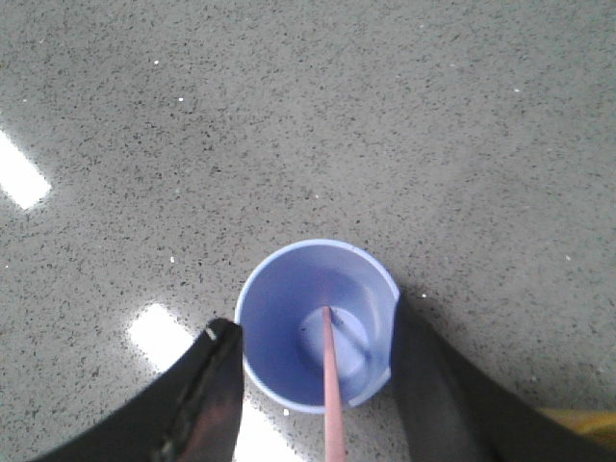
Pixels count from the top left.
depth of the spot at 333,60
39.5 centimetres
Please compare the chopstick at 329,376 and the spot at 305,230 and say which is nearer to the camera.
The chopstick at 329,376
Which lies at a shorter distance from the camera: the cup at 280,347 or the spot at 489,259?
The cup at 280,347
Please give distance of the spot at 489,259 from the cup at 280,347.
15.7 centimetres
